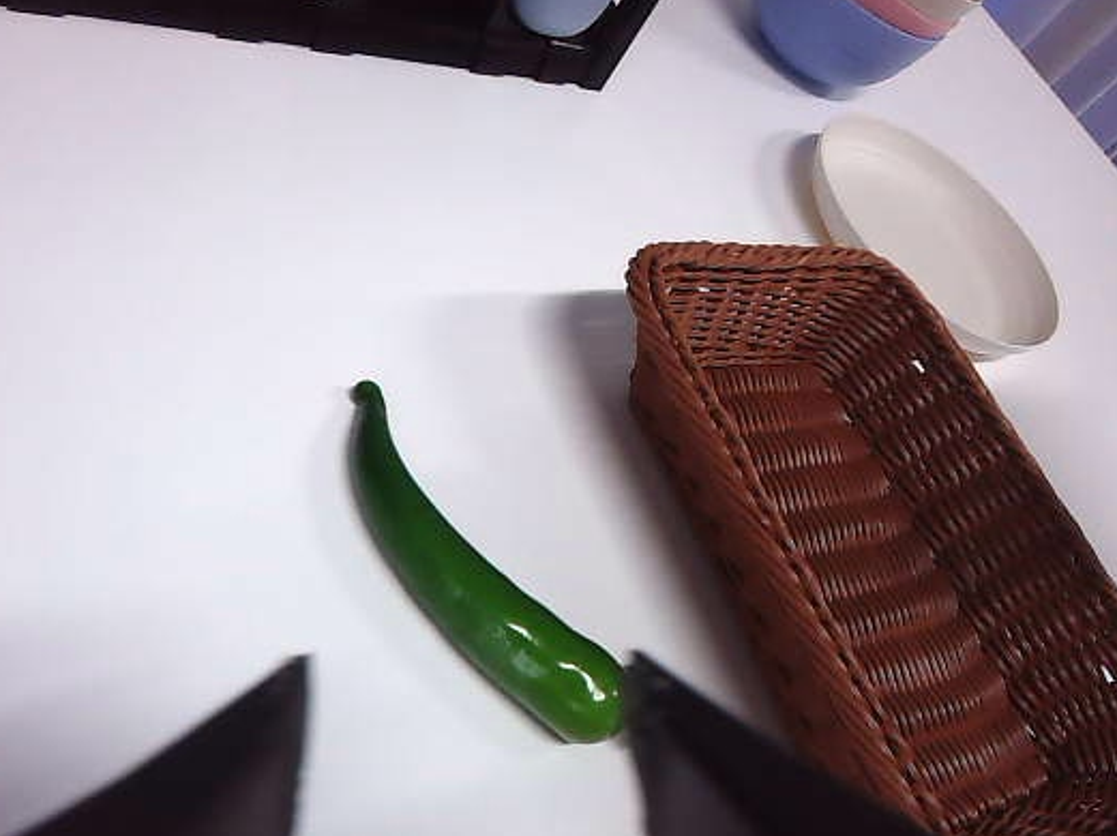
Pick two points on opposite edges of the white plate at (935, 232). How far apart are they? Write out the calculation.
Real span ≈ 19.9 cm
Opposite edges: (817, 140), (1053, 331)
Span in pixels = √((1053 − 817)² + (331 − 140)²) = 304 px
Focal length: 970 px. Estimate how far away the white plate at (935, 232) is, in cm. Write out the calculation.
Distance = focal length × real span / span in pixels = 970 × 19.9 / 304 = 63.5 cm
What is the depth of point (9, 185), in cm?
37.4
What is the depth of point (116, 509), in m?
0.326
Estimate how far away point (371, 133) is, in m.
0.485
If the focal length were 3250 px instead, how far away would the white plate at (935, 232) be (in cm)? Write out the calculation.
Distance = focal length × real span / span in pixels = 3250 × 19.9 / 304 = 212.7 cm
